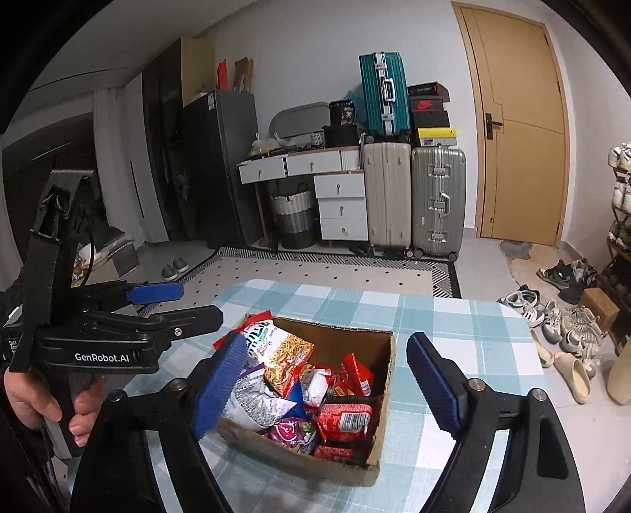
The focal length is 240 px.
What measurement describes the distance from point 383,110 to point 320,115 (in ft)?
2.201

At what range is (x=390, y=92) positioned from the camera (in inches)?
46.57

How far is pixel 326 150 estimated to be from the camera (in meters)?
1.497

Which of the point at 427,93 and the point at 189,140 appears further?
the point at 189,140

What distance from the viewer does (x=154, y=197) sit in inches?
87.25

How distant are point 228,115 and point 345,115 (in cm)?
99.7

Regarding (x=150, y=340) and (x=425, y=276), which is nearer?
(x=150, y=340)

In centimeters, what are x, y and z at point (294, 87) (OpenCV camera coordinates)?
(-28.3, -164.1, 166.1)

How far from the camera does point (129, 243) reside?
52.53 inches

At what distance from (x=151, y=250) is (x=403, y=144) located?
118.75 inches

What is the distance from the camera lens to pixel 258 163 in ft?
5.365

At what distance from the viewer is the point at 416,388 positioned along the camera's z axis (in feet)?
0.963

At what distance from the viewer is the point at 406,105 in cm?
122.0

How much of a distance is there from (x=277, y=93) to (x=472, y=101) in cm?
169.1

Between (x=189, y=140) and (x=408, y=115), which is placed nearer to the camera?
(x=408, y=115)

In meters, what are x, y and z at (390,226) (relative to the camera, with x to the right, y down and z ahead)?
(0.438, -0.313, 1.592)

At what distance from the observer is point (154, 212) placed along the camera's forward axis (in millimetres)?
2332

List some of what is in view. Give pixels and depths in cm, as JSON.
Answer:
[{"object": "red packet", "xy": [342, 420], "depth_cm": 19.3}, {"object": "cardboard box", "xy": [335, 339], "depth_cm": 28.9}]
